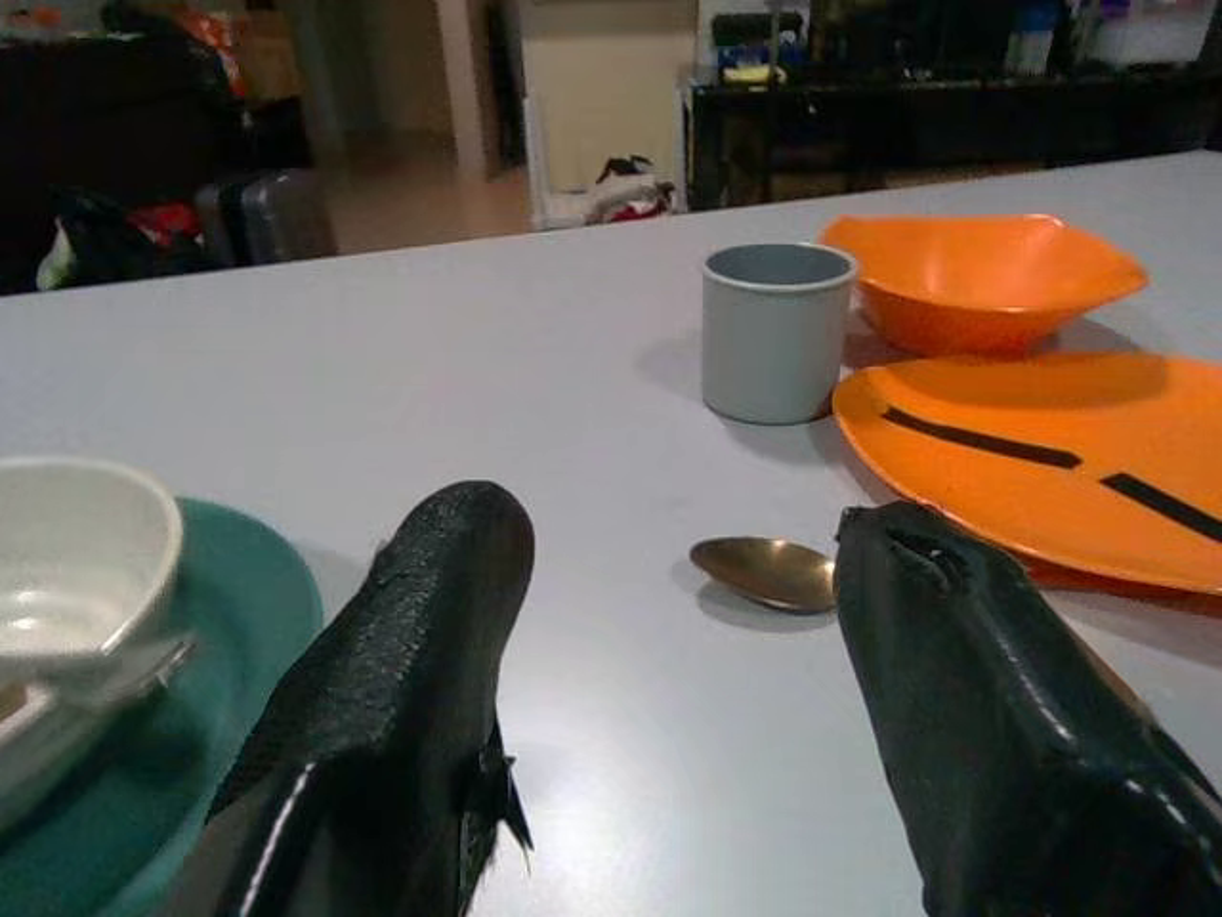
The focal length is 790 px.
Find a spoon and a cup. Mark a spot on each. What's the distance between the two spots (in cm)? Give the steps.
Spoon: pixel (778, 574), depth ≈ 30.5 cm
Cup: pixel (774, 295), depth ≈ 38.1 cm
Difference in the image plane ≈ 12.5 cm
Depth difference = 38.1 − 30.5 = 7.6 cm
Straight-line distance = √(difference in the image plane² + depth difference²) = √(12.5² + 7.6²) = 14.6 cm
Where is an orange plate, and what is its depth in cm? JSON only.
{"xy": [1138, 415], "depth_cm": 41.3}
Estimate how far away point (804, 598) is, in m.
0.298
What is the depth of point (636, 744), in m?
0.252
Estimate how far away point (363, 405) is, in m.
0.463
